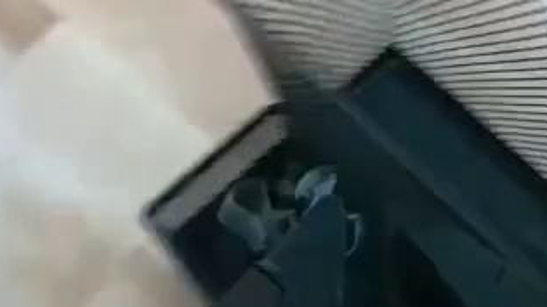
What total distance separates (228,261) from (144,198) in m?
0.048

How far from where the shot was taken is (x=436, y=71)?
0.199 meters

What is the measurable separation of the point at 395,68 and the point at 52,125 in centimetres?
13.7

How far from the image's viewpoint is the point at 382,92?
20.5 cm

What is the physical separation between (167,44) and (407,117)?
0.103 metres

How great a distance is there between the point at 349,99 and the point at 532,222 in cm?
7.6

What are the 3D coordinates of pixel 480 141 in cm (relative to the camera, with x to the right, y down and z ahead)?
(7.3, -0.4, 19.4)

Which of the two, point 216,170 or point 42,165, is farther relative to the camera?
point 42,165

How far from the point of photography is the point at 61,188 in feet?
0.730

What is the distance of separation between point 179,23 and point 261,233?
10.6 centimetres

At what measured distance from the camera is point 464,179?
0.627 feet

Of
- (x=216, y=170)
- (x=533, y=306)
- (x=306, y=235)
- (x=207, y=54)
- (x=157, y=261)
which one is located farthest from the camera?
(x=207, y=54)

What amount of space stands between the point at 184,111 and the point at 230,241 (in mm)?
63

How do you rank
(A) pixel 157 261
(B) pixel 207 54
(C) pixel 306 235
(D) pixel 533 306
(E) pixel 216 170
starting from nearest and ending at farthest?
(D) pixel 533 306, (C) pixel 306 235, (E) pixel 216 170, (A) pixel 157 261, (B) pixel 207 54

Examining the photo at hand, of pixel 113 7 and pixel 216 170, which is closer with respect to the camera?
pixel 216 170

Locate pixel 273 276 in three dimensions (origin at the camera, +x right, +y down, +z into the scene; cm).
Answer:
(0.0, 1.6, 7.3)

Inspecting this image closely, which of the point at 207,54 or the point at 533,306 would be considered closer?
the point at 533,306

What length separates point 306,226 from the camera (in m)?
0.091

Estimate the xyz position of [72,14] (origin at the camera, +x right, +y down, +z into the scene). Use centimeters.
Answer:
(-8.6, -6.0, 24.9)

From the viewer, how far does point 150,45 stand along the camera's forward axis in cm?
23.7

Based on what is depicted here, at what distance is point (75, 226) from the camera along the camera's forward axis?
21.6 centimetres

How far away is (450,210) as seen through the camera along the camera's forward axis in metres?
0.181

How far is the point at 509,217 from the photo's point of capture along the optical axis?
185mm
